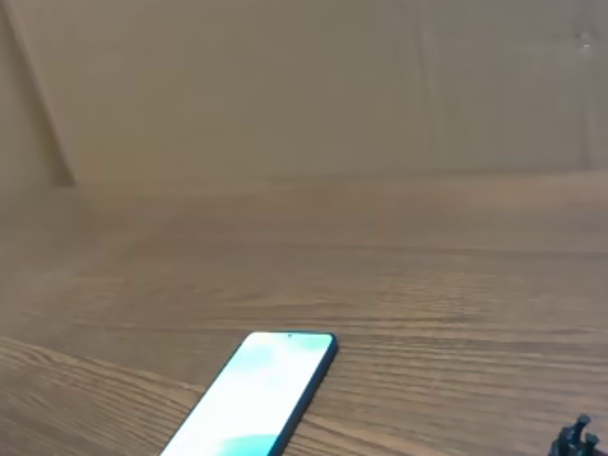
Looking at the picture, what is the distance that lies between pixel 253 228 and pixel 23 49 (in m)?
0.59

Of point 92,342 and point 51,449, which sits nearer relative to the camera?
point 51,449

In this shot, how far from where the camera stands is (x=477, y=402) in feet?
1.17

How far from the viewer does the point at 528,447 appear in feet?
1.05

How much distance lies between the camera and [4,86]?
1019 millimetres

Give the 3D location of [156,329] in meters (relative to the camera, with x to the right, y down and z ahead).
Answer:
(-0.131, 0.090, 0.525)

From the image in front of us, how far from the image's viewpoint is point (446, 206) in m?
0.60

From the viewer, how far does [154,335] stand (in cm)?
51.6

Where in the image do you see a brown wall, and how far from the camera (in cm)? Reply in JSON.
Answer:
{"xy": [406, 23], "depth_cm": 62.8}

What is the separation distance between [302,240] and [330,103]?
7.46 inches

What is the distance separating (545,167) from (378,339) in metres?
0.29

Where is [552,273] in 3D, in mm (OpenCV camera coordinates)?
(179, 33, 455)

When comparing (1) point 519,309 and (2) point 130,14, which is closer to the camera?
(1) point 519,309

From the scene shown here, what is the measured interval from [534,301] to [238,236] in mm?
333

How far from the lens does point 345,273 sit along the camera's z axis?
20.97 inches

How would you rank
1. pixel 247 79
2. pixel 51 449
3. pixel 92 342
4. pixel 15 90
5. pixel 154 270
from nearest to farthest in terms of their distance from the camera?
pixel 51 449, pixel 92 342, pixel 154 270, pixel 247 79, pixel 15 90

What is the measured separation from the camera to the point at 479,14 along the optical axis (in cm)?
59.0

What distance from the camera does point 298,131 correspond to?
75.7 centimetres
